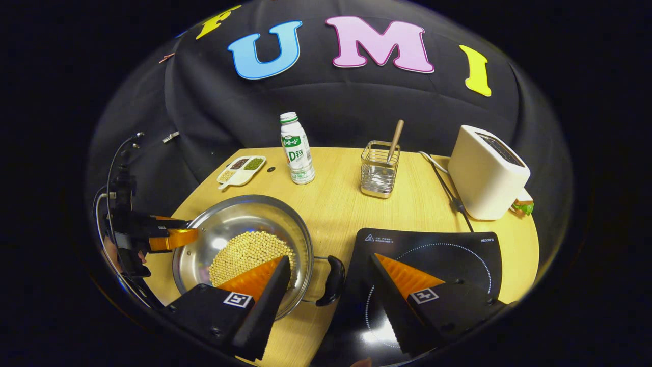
Give an estimate of the distance between the wooden stick at (396, 138) and the black induction cooktop at (448, 250). In cm, please.
I'd say 29.1 centimetres.

How far off is the pot at (239, 214) from whoever took this picture? In cm, please.
It's about 27.5 centimetres away.

Which of the black induction cooktop at (448, 250) and the wooden stick at (396, 138) is the camera farther from?
The more distant is the wooden stick.

From where this photo was taken, how far away is the white bottle at (296, 148)? In cm, please.
Roughly 36.0 centimetres from the viewpoint.

Out of the spot at (419, 184) and the spot at (433, 113), which is closer in?
That would be the spot at (419, 184).

Depth of the spot at (396, 250) from the viewer? In cm, please.
It's about 20.6 centimetres away.

Depth estimate for the spot at (326, 96), please. In cm, please.
Maybe 56.4 centimetres.

